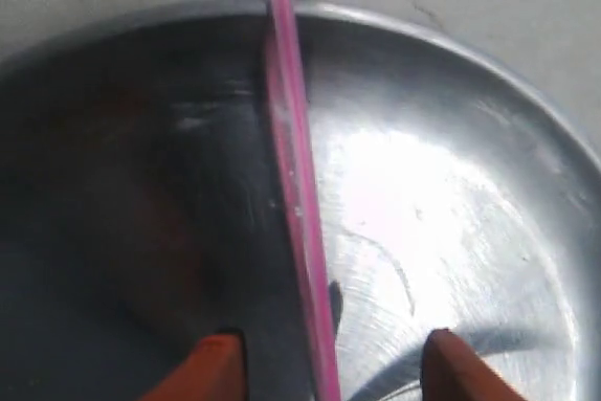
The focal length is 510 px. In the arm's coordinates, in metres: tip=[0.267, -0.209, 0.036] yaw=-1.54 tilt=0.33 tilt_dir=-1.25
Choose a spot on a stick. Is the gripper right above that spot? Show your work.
Stick: pixel (297, 178)
Where the gripper would land: (313, 324)
Offset right in the image ≈ -0.003 m
Offset up in the image ≈ 0.039 m
Image right, in the arm's axes = (cos(yaw), sin(yaw)) = (cos(-1.54), sin(-1.54)) = (0.031, -1.000)
Image up, in the arm's axes = (-sin(yaw), cos(yaw)) = (1.000, 0.031)
Move = offset right · image right + offset up · image up = -0.003 · (0.031, -1.000) + 0.039 · (1.000, 0.031) = (0.039, 0.004) m
New position = tip + move = (0.267, -0.209) + (0.039, 0.004) = (0.306, -0.205) m
Distance to move = √(0.039² + 0.004²) = 0.039 m
Lined up (within 0.02 m)? 0.039 ≥ 0.02, so no
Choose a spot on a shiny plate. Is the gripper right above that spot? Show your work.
Shiny plate: pixel (481, 242)
Where the gripper would land: (313, 324)
Offset right in the image ≈ 0.050 m
Offset up in the image ≈ 0.019 m
Image right, in the arm's axes = (cos(yaw), sin(yaw)) = (cos(-1.54), sin(-1.54)) = (0.031, -1.000)
Image up, in the arm's axes = (-sin(yaw), cos(yaw)) = (1.000, 0.031)
Move = offset right · image right + offset up · image up = 0.050 · (0.031, -1.000) + 0.019 · (1.000, 0.031) = (0.021, -0.049) m
New position = tip + move = (0.267, -0.209) + (0.021, -0.049) = (0.288, -0.258) m
Distance to move = √(0.021² + (-0.049)²) = 0.053 m
Lined up (within 0.02 m)? 0.053 ≥ 0.02, so no
